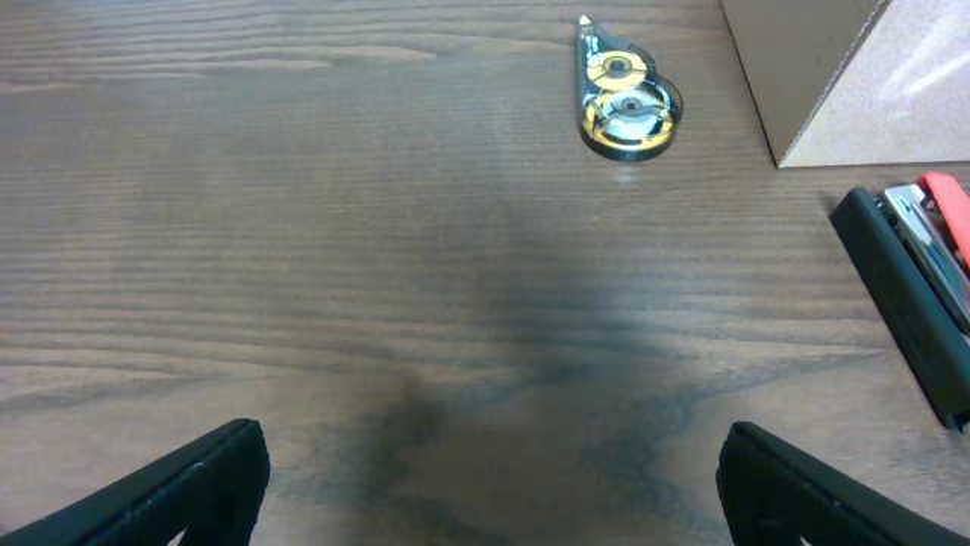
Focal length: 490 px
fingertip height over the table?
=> 3.1 inches
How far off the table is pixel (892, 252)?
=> 0.6 inches
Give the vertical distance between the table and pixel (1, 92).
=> 0.0 inches
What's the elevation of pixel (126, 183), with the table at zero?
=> 0.0 inches
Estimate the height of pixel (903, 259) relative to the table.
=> 0.6 inches
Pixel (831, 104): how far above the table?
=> 1.5 inches
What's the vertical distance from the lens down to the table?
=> 7.1 inches
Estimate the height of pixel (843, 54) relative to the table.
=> 2.3 inches
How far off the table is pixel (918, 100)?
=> 1.5 inches
